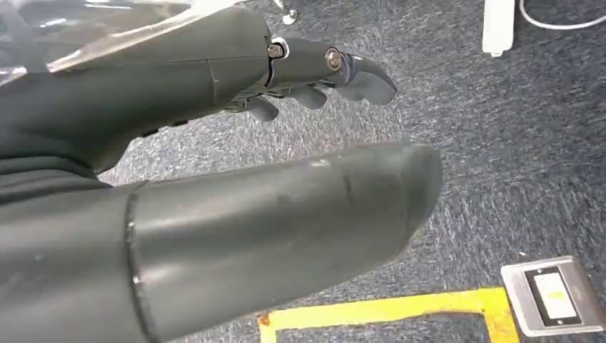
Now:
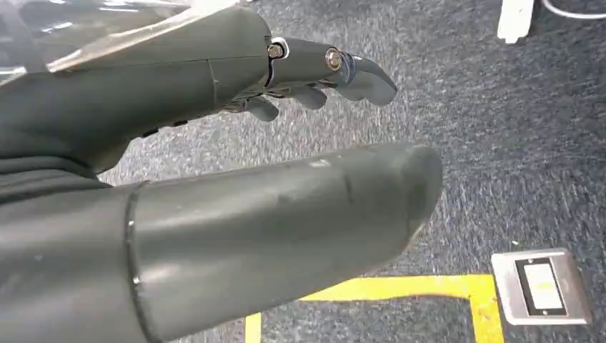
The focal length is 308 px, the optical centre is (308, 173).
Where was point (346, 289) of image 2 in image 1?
[358, 311]
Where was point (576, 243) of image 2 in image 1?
[582, 249]
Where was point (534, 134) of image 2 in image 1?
[529, 144]
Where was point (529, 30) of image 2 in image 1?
[512, 43]
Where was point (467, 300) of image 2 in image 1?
[481, 315]
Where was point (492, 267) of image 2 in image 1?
[503, 280]
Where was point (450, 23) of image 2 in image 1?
[435, 40]
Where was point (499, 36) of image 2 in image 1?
[484, 50]
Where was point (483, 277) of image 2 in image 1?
[494, 290]
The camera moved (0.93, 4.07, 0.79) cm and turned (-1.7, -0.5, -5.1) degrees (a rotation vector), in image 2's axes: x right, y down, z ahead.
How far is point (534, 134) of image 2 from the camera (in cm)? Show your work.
In image 1: (529, 144)
Lens distortion: small
With the camera's turn undone = (529, 144) rotated by (1.7, 0.5, 5.1) degrees = (536, 155)
Shift in y = 155 - 134 = 21 px
Pixels from centre = 155 - 173 = -18 px
Depth = (focal length × move down - pixels from centre × move ahead) / shift = (308 × 4.07 - (-18) × 0.79) / 21 = (1253.56 - (-14.22)) / 21 = 1267.78 / 21 = 60.4 cm
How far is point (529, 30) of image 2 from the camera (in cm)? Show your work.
In image 1: (512, 43)
Lens distortion: small
With the camera's turn undone = (512, 43) rotated by (1.7, 0.5, 5.1) degrees = (530, 51)
Shift in y = 51 - 30 = 21 px
Pixels from centre = 51 - 173 = -122 px
Depth = (focal length × move down - pixels from centre × move ahead) / shift = (308 × 4.07 - (-122) × 0.79) / 21 = (1253.56 - (-96.38)) / 21 = 1349.94 / 21 = 64.3 cm
